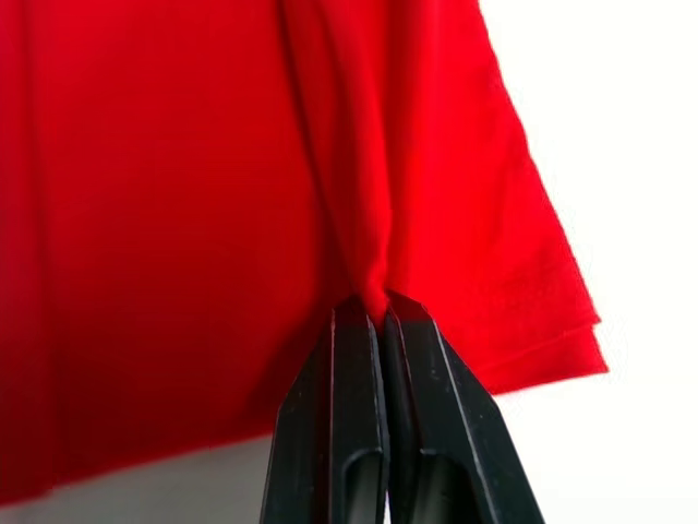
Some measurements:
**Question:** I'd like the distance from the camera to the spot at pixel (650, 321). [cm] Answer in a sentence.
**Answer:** Seen from the camera, the spot at pixel (650, 321) lies at a depth of 11.3 centimetres.

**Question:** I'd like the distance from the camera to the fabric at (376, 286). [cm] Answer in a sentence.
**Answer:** Seen from the camera, the fabric at (376, 286) lies at a depth of 8.9 centimetres.

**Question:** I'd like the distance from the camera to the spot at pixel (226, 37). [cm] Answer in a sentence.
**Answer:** Seen from the camera, the spot at pixel (226, 37) lies at a depth of 11.3 centimetres.

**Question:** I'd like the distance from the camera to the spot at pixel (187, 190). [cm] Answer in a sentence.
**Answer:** Seen from the camera, the spot at pixel (187, 190) lies at a depth of 10.1 centimetres.

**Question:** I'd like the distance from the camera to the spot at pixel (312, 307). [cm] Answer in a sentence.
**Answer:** Seen from the camera, the spot at pixel (312, 307) lies at a depth of 9.6 centimetres.

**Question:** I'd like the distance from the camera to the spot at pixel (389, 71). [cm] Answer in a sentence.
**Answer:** Seen from the camera, the spot at pixel (389, 71) lies at a depth of 11.3 centimetres.

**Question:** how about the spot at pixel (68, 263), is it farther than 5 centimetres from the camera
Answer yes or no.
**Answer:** Yes.

